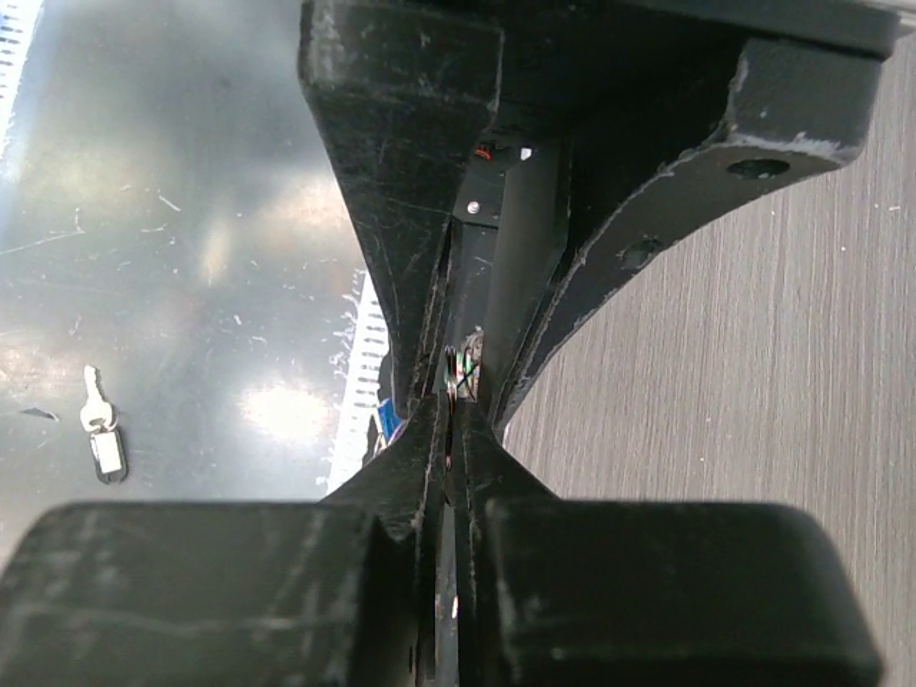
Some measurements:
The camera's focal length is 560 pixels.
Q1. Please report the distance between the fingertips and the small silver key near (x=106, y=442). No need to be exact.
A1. It's 42cm.

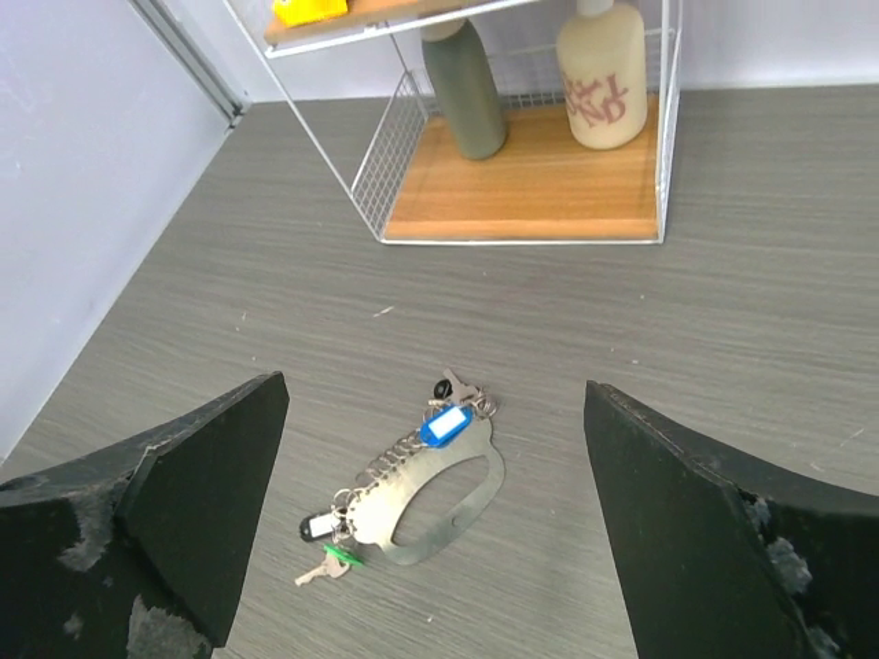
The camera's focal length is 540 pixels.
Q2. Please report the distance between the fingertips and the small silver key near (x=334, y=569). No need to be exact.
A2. It's 35cm.

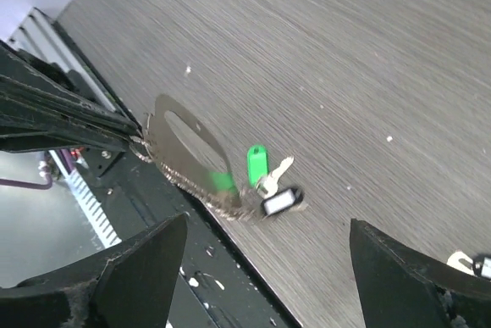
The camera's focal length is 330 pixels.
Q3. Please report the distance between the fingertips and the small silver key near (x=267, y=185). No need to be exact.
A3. It's 21cm.

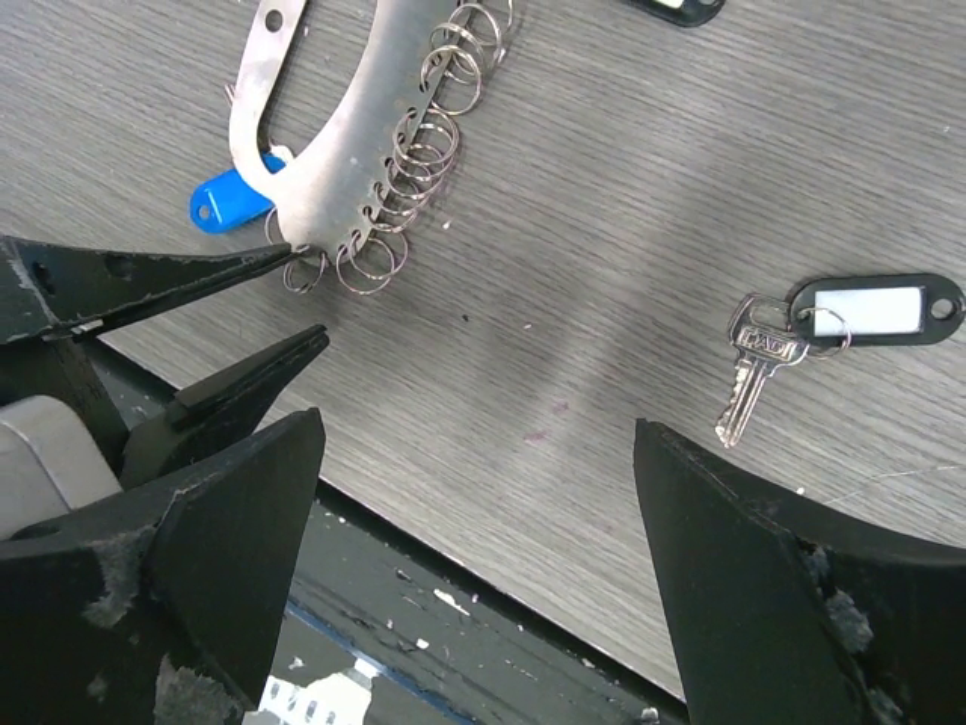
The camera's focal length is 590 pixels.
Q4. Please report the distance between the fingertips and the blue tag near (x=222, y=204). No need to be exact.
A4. It's 16cm.

